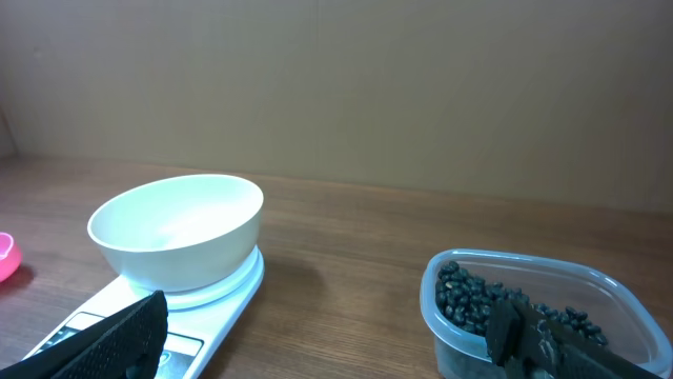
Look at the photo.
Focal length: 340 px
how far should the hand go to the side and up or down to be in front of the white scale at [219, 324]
10.5 centimeters left / 16.9 centimeters down
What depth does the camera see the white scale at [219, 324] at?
30.9 centimeters
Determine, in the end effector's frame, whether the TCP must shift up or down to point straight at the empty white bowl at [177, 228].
down
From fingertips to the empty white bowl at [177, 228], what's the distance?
36.1 centimeters
